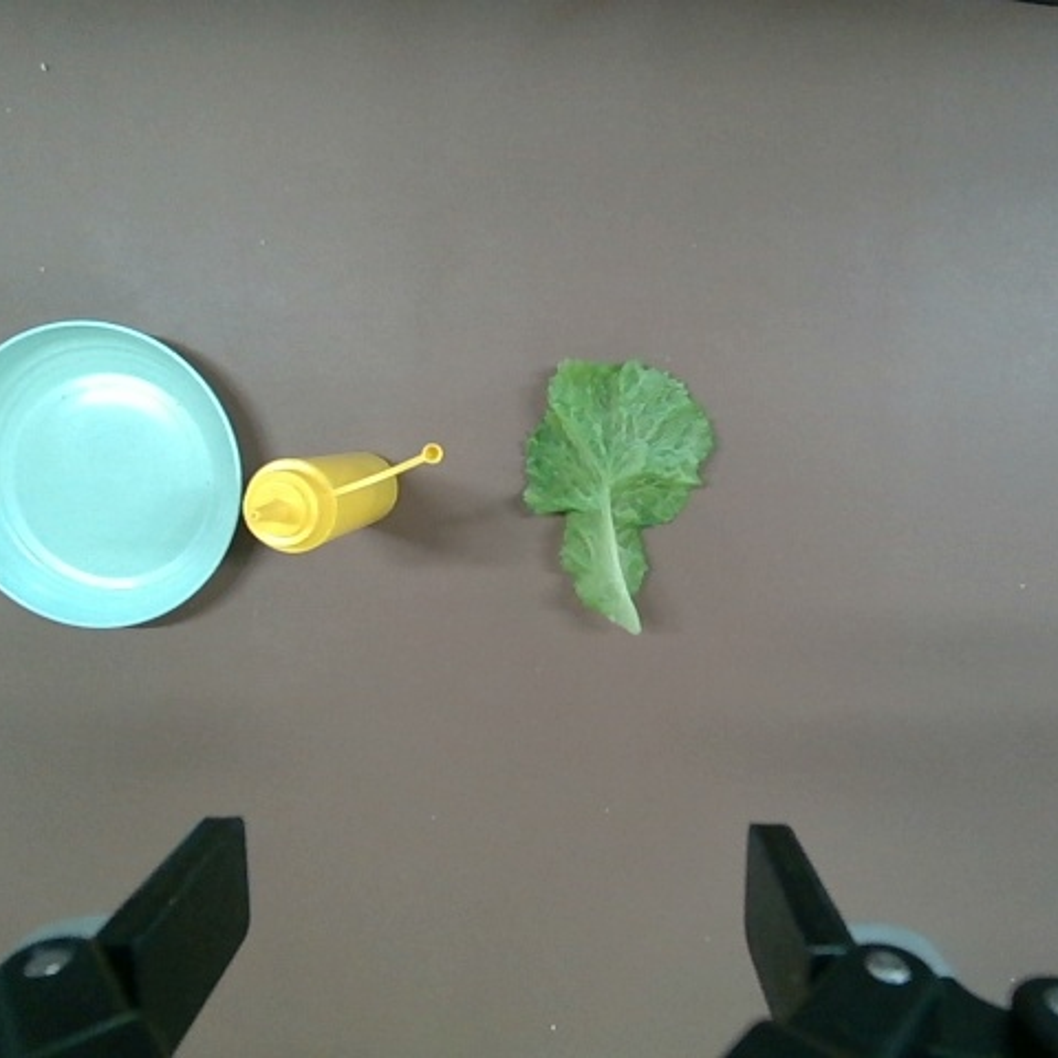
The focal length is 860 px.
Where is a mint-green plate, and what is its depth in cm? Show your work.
Pixel: (93, 463)
Edge pixels: (91, 322), (91, 627)
Span in the image = 627 - 322 = 305 px
Actual span ≈ 19.8 cm
Distance from the camera = focal length · actual span / span in the image = 860 · 19.8 / 305 = 55.8 cm
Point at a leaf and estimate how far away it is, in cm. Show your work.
Pixel: (622, 441)
Edge pixels: (567, 572), (651, 368)
Span in the image = √((651 - 567)² + (572 - 368)²) = 221 px
Actual span ≈ 14.0 cm
Distance from the camera = focal length · actual span / span in the image = 860 · 14.0 / 221 = 54.5 cm
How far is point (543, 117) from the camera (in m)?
0.534
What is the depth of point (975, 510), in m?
0.554
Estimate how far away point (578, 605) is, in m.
0.572
